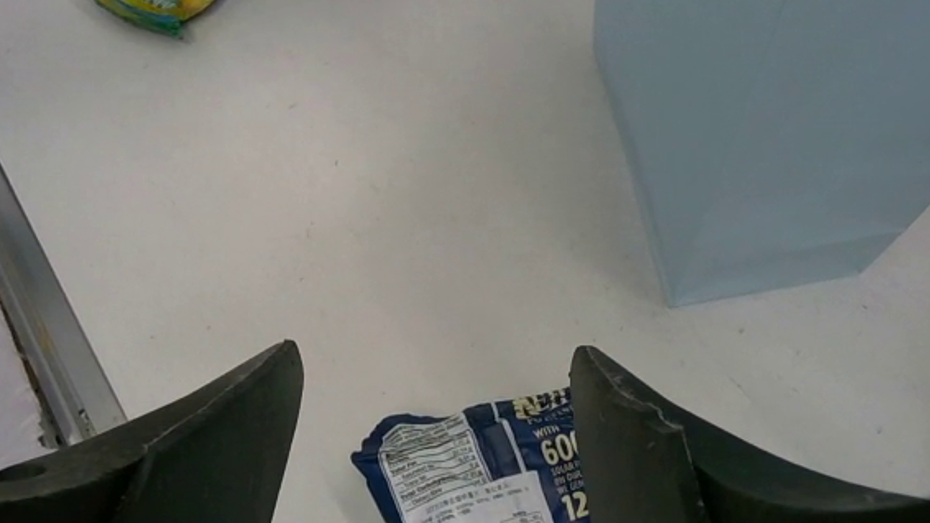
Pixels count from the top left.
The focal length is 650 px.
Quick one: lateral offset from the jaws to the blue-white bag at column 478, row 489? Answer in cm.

right: 1.4

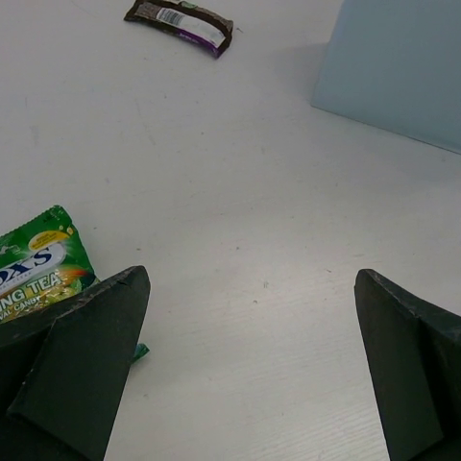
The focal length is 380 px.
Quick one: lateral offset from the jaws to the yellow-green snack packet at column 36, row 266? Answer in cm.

left: 18.6

